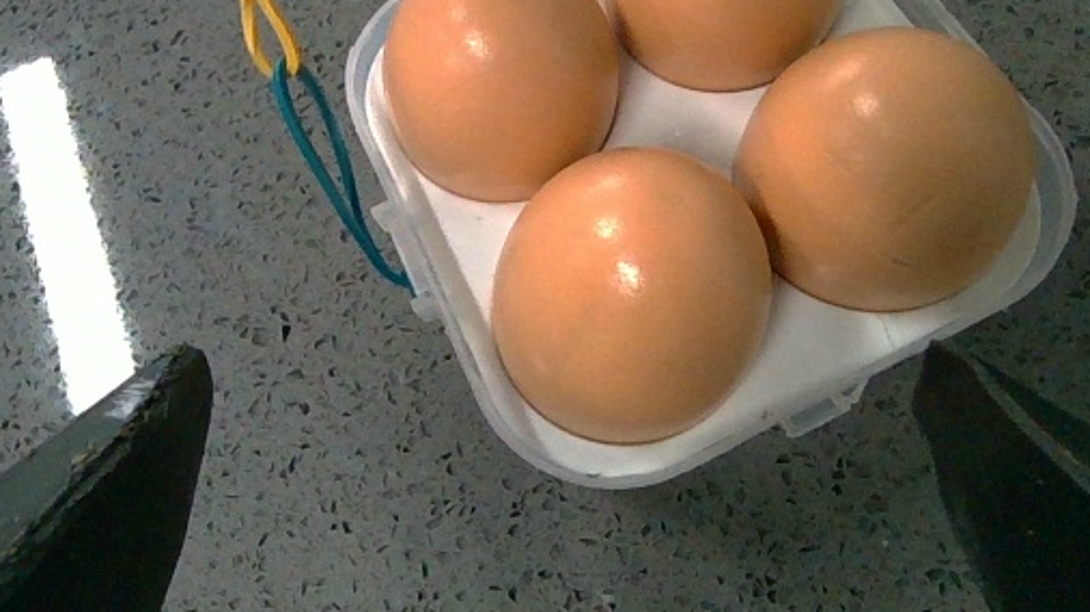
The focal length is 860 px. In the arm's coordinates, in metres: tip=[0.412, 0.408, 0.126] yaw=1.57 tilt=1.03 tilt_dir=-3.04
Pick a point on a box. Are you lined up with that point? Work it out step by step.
Box: at (828, 363)
Spot straight below the gripper: (561, 431)
Gap right in the picture ≈ 0.042 m
Gap up in the picture ≈ 0.011 m
Picture right, in the arm's axes = (cos(yaw), sin(yaw)) = (cos(1.57), sin(1.57)) = (0.001, 1.000)
Picture up, in the arm's axes = (-sin(yaw), cos(yaw)) = (-1.000, 0.001)
Move = gap right × picture right + gap up × picture up = 0.042 × (0.001, 1.000) + 0.011 × (-1.000, 0.001) = (-0.011, 0.042) m
Goal = tip + move = (0.412, 0.408) + (-0.011, 0.042) = (0.401, 0.450) m
Distance to move = √((-0.011)² + 0.042²) = 0.043 m
Lined up (within 0.02 m)? 0.043 ≥ 0.02, so no
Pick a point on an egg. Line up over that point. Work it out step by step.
Egg: at (632, 291)
Spot straight below the gripper: (561, 431)
Gap right in the picture ≈ 0.012 m
Gap up in the picture ≈ 0.015 m
Picture right, in the arm's axes = (cos(yaw), sin(yaw)) = (cos(1.57), sin(1.57)) = (0.001, 1.000)
Picture up, in the arm's axes = (-sin(yaw), cos(yaw)) = (-1.000, 0.001)
Move = gap right × picture right + gap up × picture up = 0.012 × (0.001, 1.000) + 0.015 × (-1.000, 0.001) = (-0.015, 0.012) m
Goal = tip + move = (0.412, 0.408) + (-0.015, 0.012) = (0.397, 0.420) m
Distance to move = √((-0.015)² + 0.012²) = 0.019 m
Already lined up (within 0.02 m)? 0.019 < 0.02, so yes
